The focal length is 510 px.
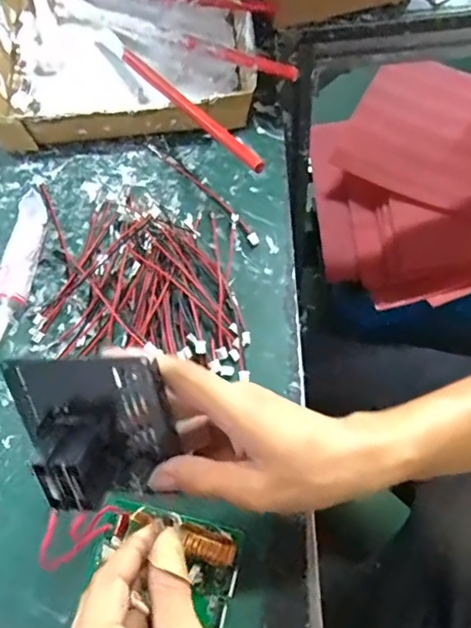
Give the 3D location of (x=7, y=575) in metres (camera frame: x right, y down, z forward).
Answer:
(-0.152, 0.175, 0.333)

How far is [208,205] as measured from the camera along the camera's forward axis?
429 mm

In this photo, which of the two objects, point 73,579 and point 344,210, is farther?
point 344,210

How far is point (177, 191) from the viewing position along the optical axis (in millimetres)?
438

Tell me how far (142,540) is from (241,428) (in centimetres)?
7.8

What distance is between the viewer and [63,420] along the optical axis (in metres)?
0.282

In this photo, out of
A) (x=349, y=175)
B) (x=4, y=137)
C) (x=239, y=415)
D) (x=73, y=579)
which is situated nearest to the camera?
(x=239, y=415)

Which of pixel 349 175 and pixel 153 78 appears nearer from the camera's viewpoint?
pixel 153 78

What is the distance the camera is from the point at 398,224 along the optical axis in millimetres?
941

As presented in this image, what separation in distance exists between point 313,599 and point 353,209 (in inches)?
30.21

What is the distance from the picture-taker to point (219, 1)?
47.6 cm

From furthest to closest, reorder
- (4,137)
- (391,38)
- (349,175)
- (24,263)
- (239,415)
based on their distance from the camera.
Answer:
(349,175), (391,38), (4,137), (24,263), (239,415)

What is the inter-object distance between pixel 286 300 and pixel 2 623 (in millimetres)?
294

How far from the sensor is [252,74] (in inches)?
17.48

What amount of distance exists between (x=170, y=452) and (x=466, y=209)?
0.722 m

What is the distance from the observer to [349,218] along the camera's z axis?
3.149 feet

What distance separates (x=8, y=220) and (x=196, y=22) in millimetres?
272

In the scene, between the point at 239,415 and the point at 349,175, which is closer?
the point at 239,415

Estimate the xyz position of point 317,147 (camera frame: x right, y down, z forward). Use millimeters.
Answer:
(163, -331, 1023)

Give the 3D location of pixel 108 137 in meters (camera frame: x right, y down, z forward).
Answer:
(-0.113, -0.156, 0.459)

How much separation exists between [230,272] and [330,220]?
59.6cm

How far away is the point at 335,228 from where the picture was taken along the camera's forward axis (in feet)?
3.113

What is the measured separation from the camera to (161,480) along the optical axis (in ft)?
0.926
